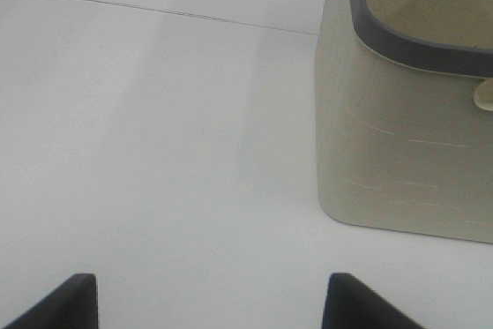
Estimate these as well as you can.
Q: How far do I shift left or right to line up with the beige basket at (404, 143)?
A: 6.0 in right
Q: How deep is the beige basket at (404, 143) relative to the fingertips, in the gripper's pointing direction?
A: about 9.0 in
